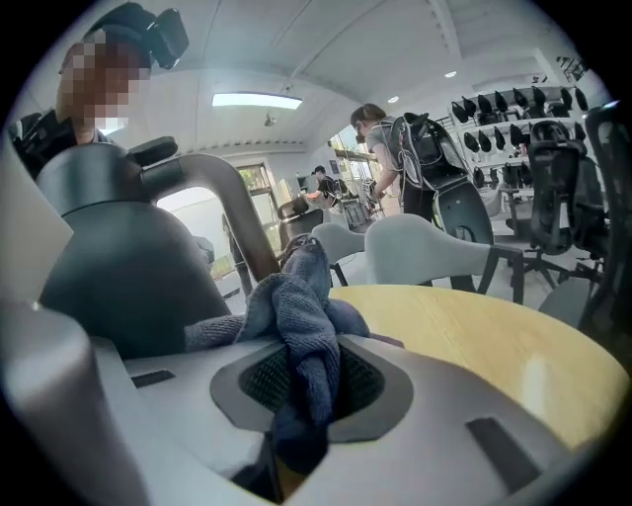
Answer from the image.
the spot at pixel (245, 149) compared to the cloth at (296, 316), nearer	the cloth at (296, 316)
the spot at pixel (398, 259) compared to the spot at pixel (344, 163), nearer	the spot at pixel (398, 259)
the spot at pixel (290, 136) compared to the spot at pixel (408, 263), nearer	the spot at pixel (408, 263)
